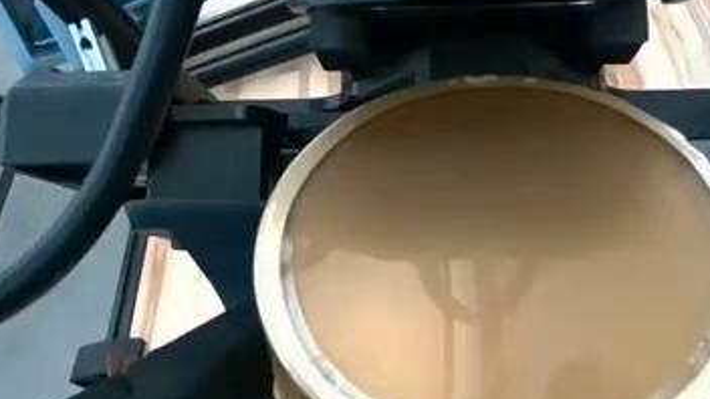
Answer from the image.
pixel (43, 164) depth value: 0.13 meters.
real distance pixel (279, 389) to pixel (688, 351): 0.05 meters.
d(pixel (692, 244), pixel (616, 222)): 0.01 meters.
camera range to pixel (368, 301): 0.08 meters.
